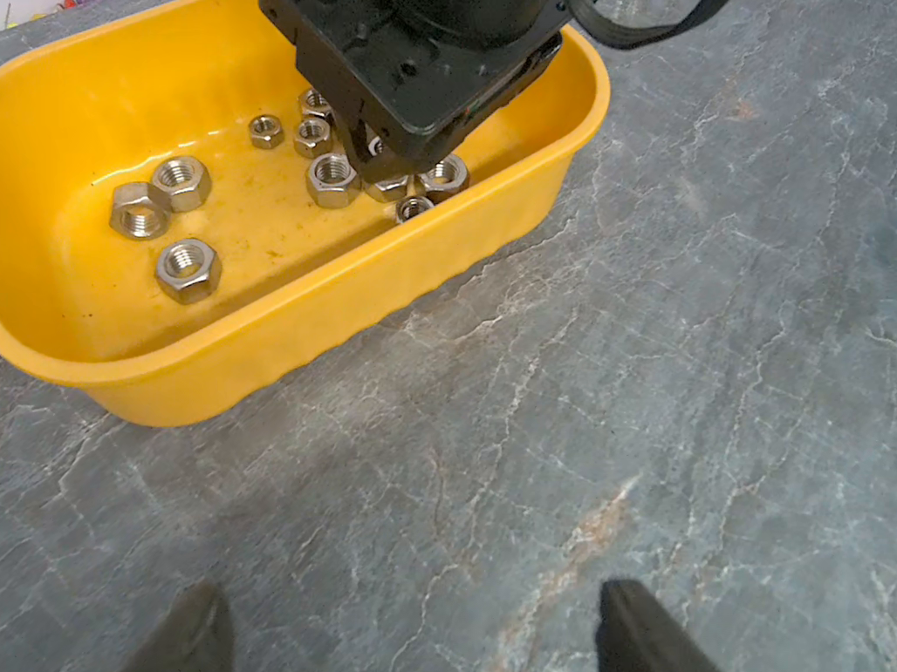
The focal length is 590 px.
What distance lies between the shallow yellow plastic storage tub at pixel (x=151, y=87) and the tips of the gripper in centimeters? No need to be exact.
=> 26 centimetres.
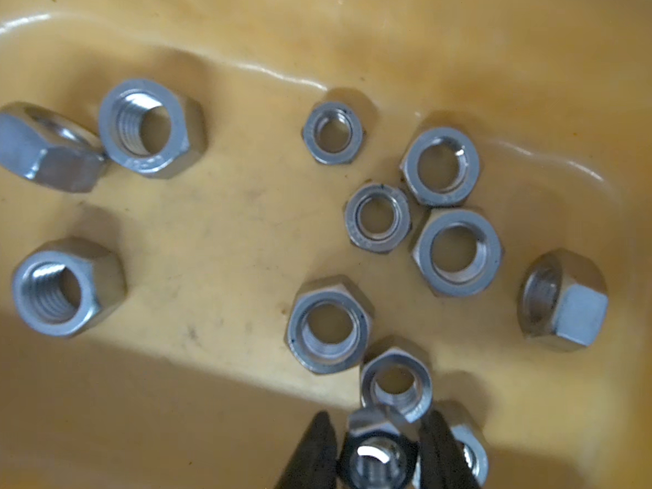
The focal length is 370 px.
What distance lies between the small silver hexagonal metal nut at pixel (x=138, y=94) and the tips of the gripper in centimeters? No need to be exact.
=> 11 centimetres.
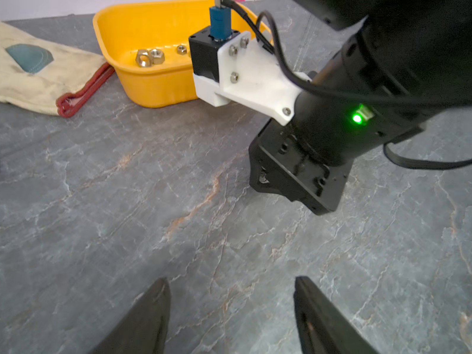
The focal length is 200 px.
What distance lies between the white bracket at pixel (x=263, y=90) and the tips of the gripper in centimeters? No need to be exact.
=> 13 centimetres.
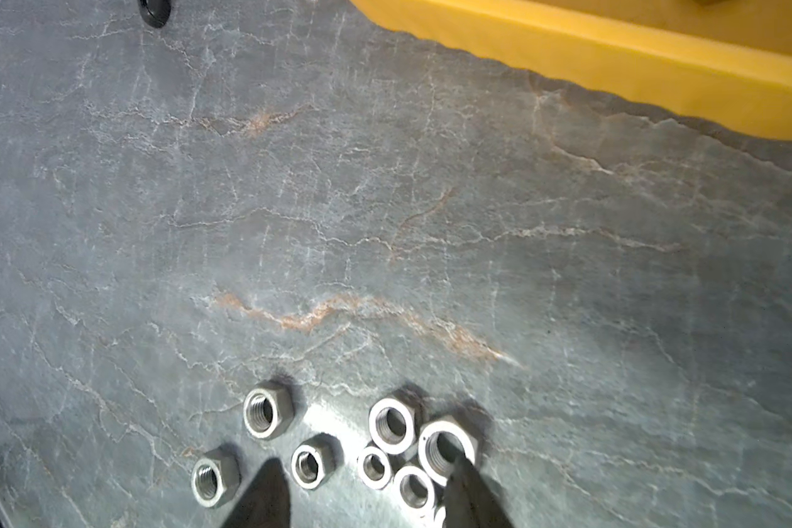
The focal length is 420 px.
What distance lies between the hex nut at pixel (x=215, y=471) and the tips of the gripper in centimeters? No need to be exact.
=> 16 centimetres.
